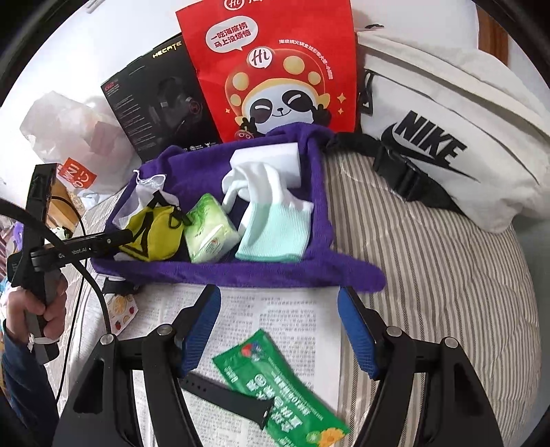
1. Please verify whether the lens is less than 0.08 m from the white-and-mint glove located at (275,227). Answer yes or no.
No
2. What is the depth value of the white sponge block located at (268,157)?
It's about 23.1 cm away.
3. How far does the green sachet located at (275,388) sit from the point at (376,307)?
The distance is about 11.2 cm.
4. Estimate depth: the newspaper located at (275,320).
17.5 cm or so.
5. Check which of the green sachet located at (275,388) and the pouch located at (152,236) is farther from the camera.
The pouch.
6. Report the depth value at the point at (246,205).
It's 25.2 cm away.
